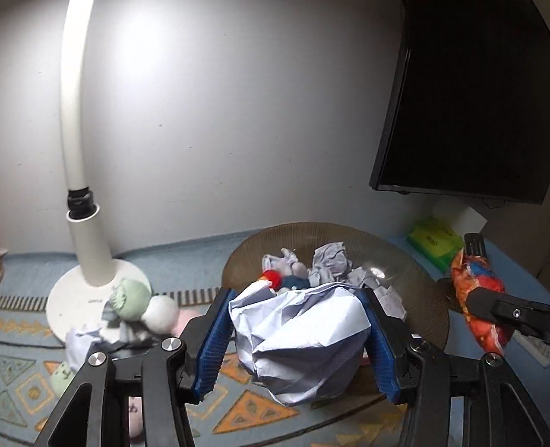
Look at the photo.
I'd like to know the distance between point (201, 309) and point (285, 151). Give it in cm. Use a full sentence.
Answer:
Measured in 3D, the distance from point (201, 309) to point (285, 151) is 24.4 centimetres.
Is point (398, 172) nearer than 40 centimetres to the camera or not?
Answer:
yes
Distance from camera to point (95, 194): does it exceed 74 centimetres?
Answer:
no
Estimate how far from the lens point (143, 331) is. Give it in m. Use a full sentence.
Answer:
Point (143, 331) appears at a camera distance of 0.245 metres.
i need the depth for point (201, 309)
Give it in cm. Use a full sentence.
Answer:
Point (201, 309) appears at a camera distance of 31.4 centimetres.
